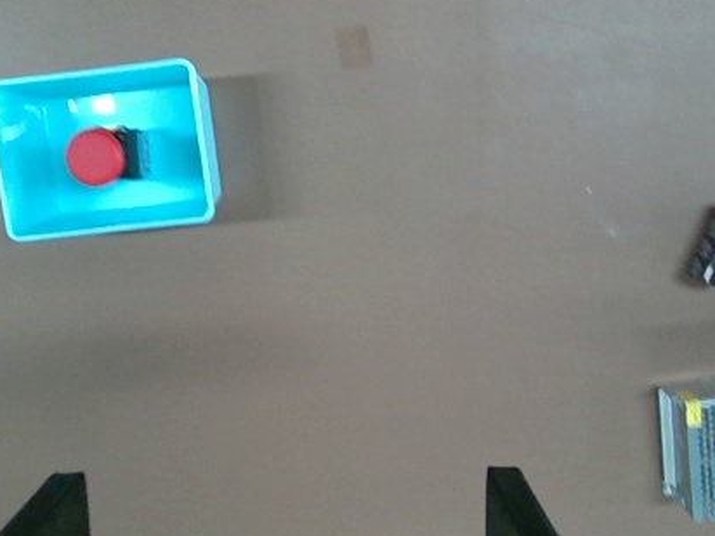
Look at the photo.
(1) How far does the surface at [320, 193] lie from the point of view of this shot? Answer in m.
Solution: 0.520
(2) What is the true 3D distance from the surface at [11, 425] to the surface at [320, 193]? Answer in m.
Solution: 0.323
(3) What distance separates the surface at [99, 261] from the surface at [7, 333]? Answer in m.
Solution: 0.100
(4) Estimate the distance that separates the surface at [556, 365] and the surface at [672, 287]. Answer in m.
Solution: 0.110
